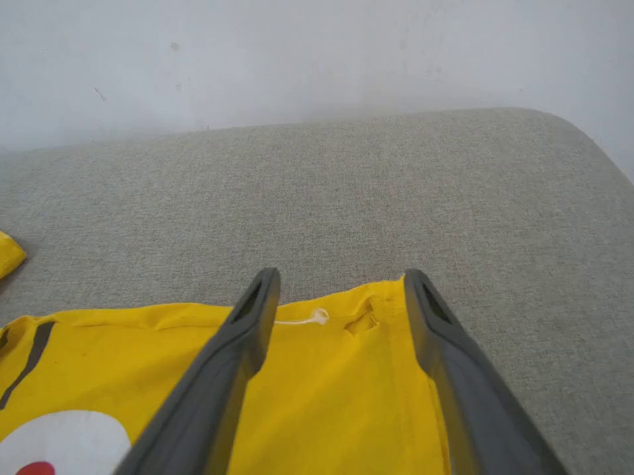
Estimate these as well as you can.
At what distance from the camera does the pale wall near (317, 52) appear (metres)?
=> I'd say 0.39 m.
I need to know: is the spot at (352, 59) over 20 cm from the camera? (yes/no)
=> yes
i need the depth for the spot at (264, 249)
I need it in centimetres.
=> The spot at (264, 249) sits about 23 cm away.
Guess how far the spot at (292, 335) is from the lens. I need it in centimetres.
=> Depth: 18 cm.
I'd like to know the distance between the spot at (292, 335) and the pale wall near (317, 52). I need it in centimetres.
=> My estimate is 34 cm.
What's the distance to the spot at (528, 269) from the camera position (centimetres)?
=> The spot at (528, 269) sits about 20 cm away.
